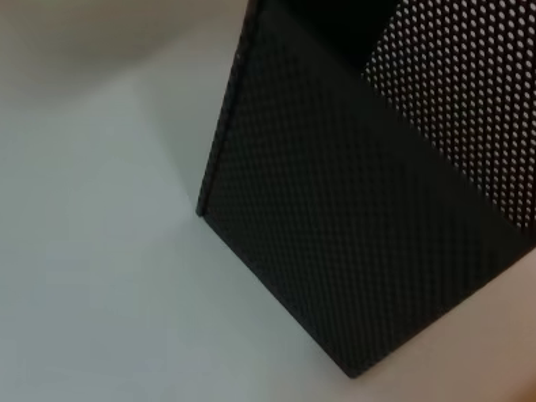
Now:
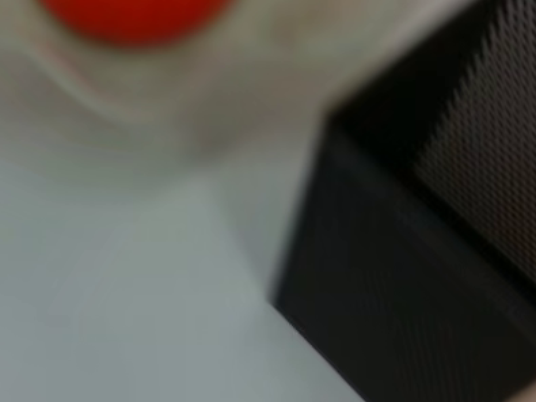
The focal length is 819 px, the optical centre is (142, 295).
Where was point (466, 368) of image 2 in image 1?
[400, 272]
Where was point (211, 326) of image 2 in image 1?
[131, 233]
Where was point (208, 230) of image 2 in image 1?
[132, 127]
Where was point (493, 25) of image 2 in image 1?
out of view
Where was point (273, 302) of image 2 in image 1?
[199, 209]
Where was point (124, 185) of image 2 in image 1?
[39, 74]
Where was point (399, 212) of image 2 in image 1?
[334, 84]
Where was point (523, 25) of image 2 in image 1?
out of view
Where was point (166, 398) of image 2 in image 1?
[79, 310]
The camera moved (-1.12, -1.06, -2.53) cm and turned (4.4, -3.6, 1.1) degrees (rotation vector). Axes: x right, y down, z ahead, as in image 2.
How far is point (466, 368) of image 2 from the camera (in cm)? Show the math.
Same point in image 1: (400, 272)
Lens distortion: small
With the camera's turn undone = (400, 272) rotated by (-4.4, 3.6, -1.1) degrees = (458, 330)
Disparity in y = 330 - 368 = -38 px
Pixels from centre = 330 - 295 = 35 px
Depth = (focal length · move down - pixels from centre · move ahead) / disparity = (819 · (-1.06) - 35 · (-2.53)) / (-38) = (-868.14 - (-88.55)) / (-38) = -779.59 / (-38) = 20.5 cm
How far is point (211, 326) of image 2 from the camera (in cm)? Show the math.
Same point in image 1: (131, 233)
Lens distortion: small
With the camera's turn undone = (131, 233) rotated by (-4.4, 3.6, -1.1) degrees = (182, 296)
Disparity in y = 296 - 326 = -30 px
Pixels from centre = 296 - 295 = 1 px
Depth = (focal length · move down - pixels from centre · move ahead) / disparity = (819 · (-1.06) - 1 · (-2.53)) / (-30) = (-868.14 - (-2.53)) / (-30) = -865.61 / (-30) = 28.9 cm
